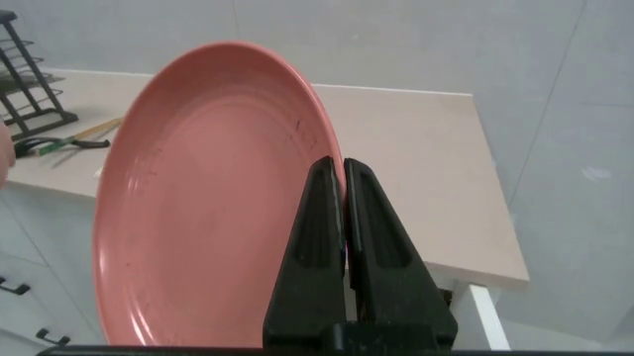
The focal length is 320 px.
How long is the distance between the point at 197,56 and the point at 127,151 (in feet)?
0.247

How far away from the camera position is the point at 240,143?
0.558 ft

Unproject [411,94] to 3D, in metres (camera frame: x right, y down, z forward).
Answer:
(0.257, -0.222, 0.846)

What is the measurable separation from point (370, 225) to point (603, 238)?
1117 mm

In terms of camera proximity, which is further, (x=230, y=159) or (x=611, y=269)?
(x=611, y=269)

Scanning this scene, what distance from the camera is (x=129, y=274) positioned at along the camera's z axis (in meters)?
0.194

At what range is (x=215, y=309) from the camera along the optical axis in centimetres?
16.6

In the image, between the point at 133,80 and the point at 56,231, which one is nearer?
the point at 56,231

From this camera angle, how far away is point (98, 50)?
1.019m

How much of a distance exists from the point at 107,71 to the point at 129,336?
1.131 m

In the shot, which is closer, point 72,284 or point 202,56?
point 202,56

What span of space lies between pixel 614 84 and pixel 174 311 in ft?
3.089

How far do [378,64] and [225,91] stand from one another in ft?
2.332

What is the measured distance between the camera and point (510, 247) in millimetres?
413

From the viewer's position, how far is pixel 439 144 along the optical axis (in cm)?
65.5

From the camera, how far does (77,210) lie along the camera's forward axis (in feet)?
1.692

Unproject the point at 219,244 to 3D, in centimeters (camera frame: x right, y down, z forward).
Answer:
(-5.0, 3.5, 17.2)

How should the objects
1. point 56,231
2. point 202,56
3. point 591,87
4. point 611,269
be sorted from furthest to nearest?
point 611,269 > point 591,87 > point 56,231 > point 202,56

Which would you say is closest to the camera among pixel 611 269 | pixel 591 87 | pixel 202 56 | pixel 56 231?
pixel 202 56

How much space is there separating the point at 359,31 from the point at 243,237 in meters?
0.746

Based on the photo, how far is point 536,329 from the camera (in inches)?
43.43

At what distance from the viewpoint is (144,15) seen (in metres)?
0.918

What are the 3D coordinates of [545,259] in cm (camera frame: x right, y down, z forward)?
(69.3, 24.1, 95.6)
